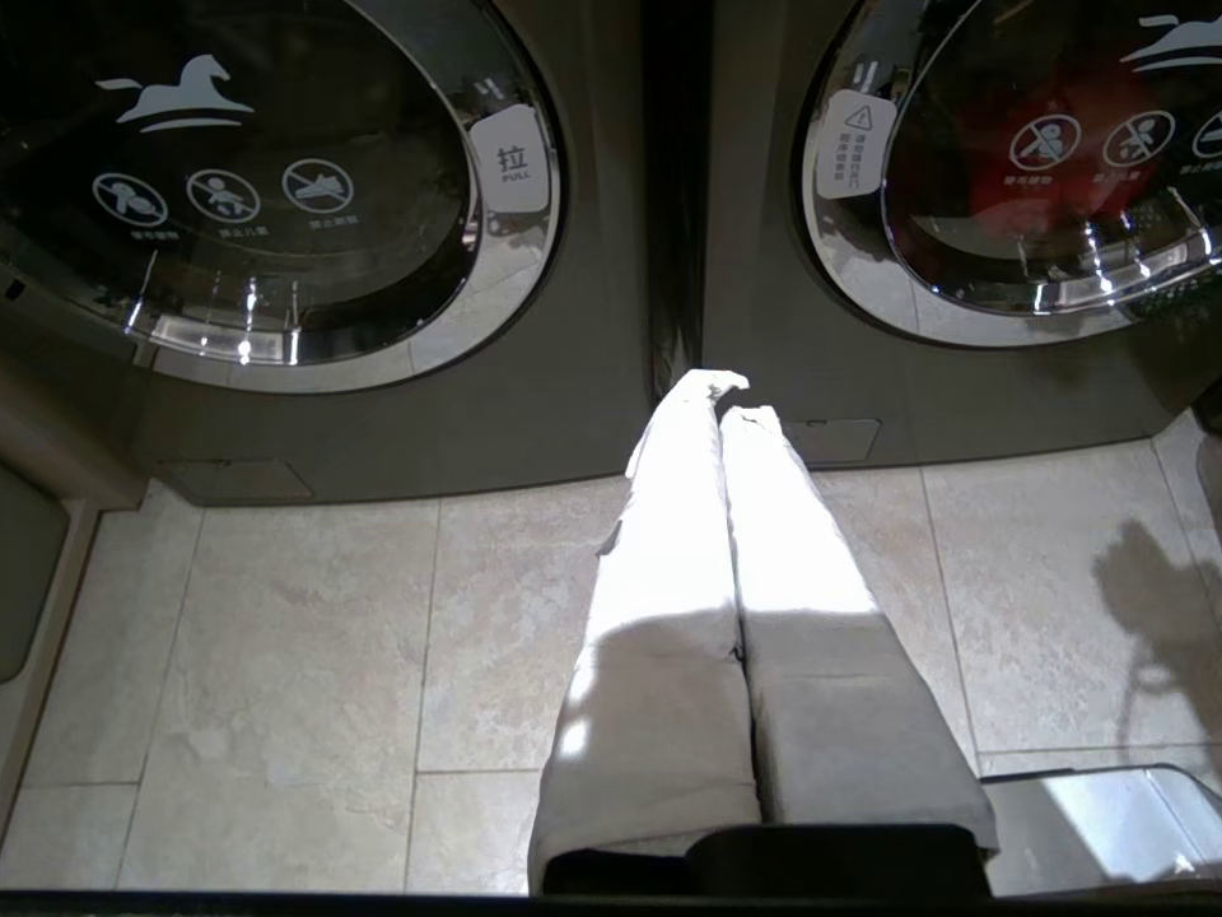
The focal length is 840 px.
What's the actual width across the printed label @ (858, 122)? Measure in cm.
5.5 centimetres

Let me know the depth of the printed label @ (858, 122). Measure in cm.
64.2 centimetres

